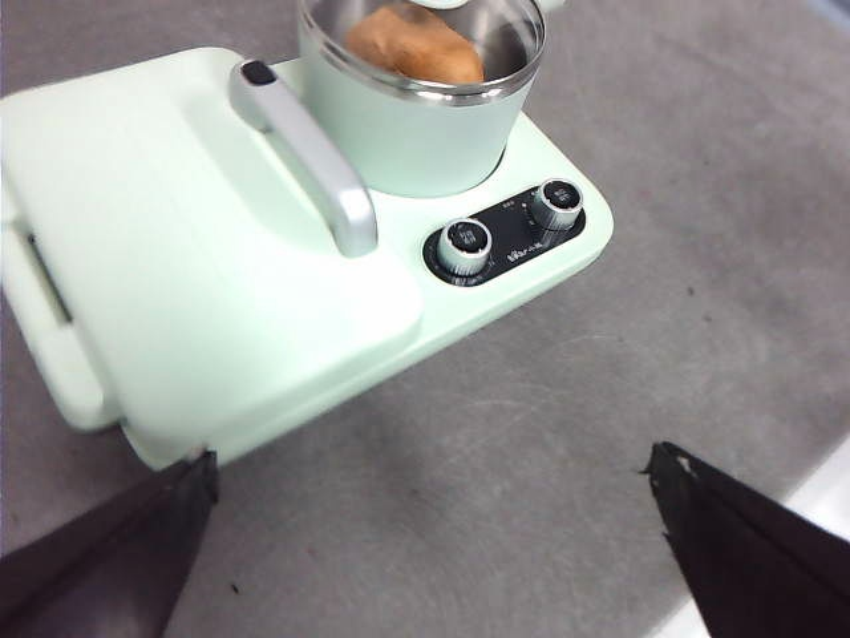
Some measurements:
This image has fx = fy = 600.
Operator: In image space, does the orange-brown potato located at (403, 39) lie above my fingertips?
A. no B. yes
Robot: B
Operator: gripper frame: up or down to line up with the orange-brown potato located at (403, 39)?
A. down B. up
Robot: B
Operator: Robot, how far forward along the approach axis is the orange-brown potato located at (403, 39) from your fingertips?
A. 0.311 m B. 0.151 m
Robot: A
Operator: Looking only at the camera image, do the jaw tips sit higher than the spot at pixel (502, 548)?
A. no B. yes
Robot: B
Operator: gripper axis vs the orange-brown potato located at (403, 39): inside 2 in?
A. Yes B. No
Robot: B
